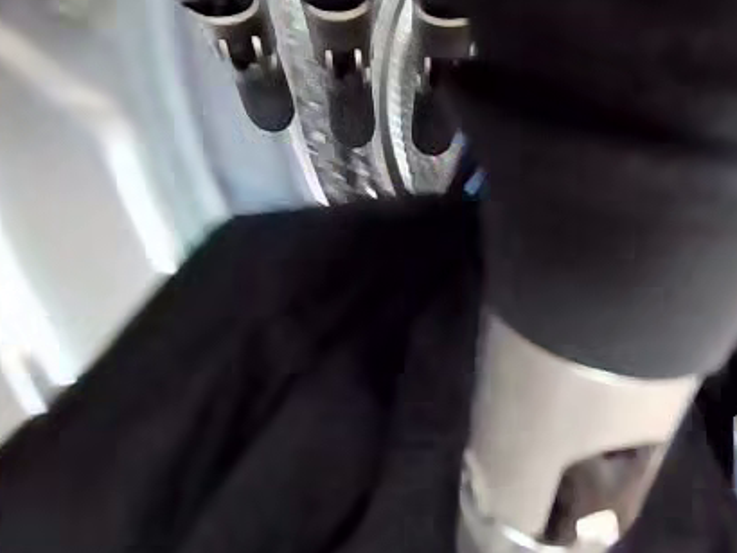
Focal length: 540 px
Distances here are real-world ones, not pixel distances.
Can you estimate how far pixel (640, 519) is from pixel (531, 325)?
=> Roughly 10.4 cm.
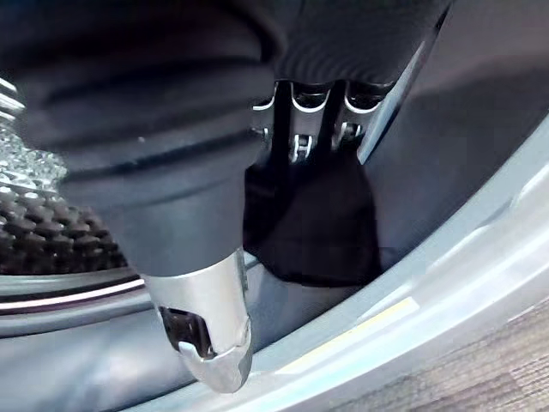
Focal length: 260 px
Can you estimate how far pixel (370, 363) is from pixel (236, 27)?
=> Roughly 13.6 cm.
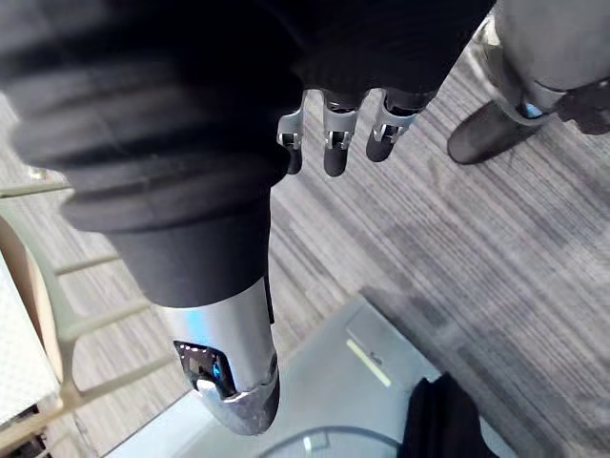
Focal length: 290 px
Can you estimate how far the dark cloth at (444, 419) is from the cream laundry basket at (57, 315)?
=> Roughly 61.4 cm.
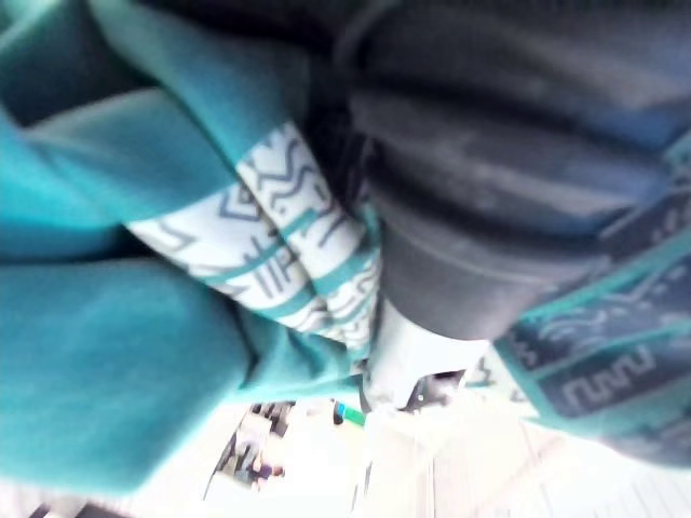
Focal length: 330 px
Can you estimate how far the dark ribbed cover at (509, 216) is from pixel (673, 416)?
=> Roughly 7.2 cm.
